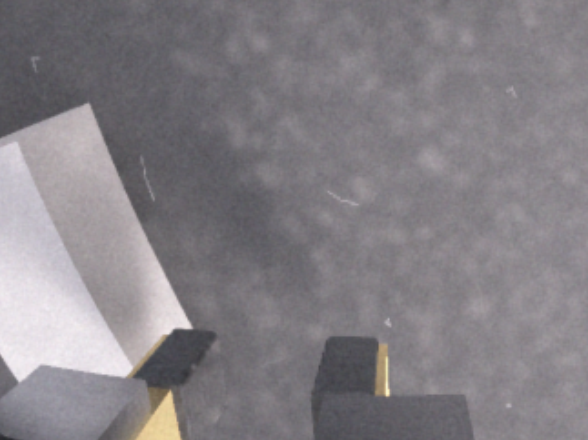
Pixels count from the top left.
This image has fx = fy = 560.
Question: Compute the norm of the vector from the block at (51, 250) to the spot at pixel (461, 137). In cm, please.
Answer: Estimated: 8 cm.

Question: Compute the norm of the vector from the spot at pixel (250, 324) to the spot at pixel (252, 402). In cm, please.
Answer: Estimated: 3 cm.

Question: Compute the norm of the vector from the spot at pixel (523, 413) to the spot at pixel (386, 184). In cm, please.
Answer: Estimated: 7 cm.

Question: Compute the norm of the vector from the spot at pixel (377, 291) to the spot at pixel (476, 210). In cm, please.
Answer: Estimated: 3 cm.

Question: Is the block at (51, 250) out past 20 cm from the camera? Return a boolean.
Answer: false

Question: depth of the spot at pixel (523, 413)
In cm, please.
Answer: 12 cm from the camera.

